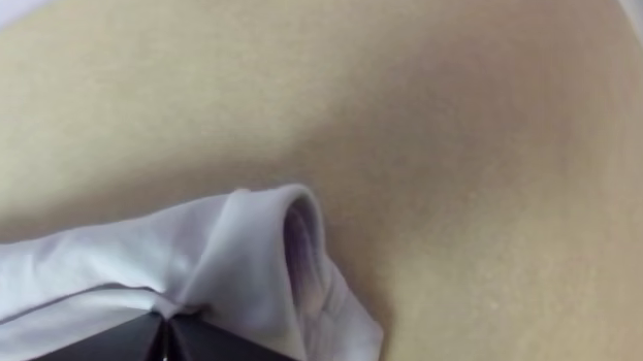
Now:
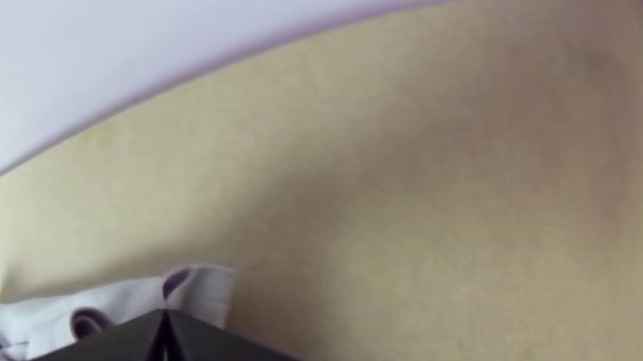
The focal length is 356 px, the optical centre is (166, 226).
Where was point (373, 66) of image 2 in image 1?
[7, 57]
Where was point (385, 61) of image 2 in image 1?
[16, 51]
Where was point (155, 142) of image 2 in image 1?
out of view
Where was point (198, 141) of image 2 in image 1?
out of view
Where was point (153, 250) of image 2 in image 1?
out of view
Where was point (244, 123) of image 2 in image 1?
out of view
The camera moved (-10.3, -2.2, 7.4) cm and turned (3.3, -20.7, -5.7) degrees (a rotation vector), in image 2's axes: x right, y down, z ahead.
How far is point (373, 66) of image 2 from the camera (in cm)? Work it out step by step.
In image 1: (7, 57)
Lens distortion: too large to triangulate
Depth by eye: about 12.3 cm
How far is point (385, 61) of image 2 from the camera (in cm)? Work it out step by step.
In image 1: (16, 51)
Lens distortion: too large to triangulate
Depth by eye: about 11.9 cm
